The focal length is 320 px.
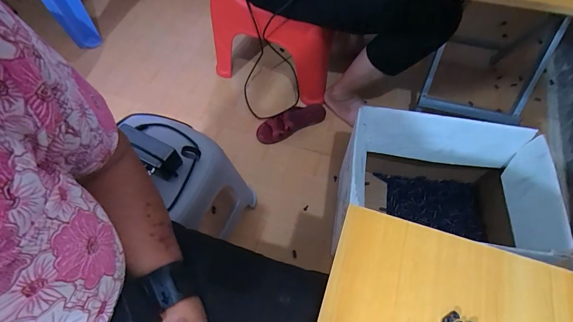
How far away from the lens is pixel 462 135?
0.729 m

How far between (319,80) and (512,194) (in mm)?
588

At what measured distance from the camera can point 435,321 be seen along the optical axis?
0.983 feet

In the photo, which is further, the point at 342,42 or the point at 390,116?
the point at 342,42

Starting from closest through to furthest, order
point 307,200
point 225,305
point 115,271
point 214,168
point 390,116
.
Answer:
1. point 115,271
2. point 225,305
3. point 214,168
4. point 390,116
5. point 307,200

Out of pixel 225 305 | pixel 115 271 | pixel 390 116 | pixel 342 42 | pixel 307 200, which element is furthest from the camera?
pixel 342 42

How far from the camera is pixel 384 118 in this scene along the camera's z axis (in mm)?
729

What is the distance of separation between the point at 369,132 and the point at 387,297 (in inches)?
19.89

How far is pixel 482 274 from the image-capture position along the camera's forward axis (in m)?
0.319

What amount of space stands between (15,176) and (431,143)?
29.97 inches

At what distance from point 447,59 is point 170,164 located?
3.616 ft

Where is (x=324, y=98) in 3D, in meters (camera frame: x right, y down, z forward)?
(0.125, -0.203, 1.038)

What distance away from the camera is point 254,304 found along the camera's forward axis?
320 mm

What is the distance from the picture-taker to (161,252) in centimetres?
30.8

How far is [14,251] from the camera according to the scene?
17.7 cm

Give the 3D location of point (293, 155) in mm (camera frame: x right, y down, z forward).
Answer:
(20, -17, 969)

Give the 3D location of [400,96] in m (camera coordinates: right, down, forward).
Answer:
(0.395, -0.224, 1.107)

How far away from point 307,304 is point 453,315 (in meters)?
0.137

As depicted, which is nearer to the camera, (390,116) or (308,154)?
(390,116)

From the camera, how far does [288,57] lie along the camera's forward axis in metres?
0.959

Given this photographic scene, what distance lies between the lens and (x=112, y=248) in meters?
0.237

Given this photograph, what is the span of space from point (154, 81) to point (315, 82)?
57.4cm
